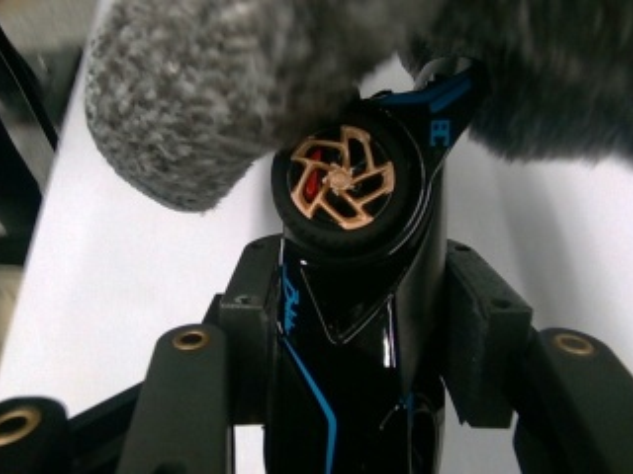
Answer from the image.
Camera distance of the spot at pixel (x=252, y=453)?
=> 13.9 centimeters
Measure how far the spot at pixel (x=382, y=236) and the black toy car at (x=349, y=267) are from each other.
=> 0.8 centimeters
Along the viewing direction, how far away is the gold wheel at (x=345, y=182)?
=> 7.1 centimeters
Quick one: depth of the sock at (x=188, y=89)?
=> 6.0 centimeters
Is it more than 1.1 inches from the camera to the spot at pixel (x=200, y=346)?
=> yes
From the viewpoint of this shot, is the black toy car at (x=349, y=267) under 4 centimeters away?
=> no
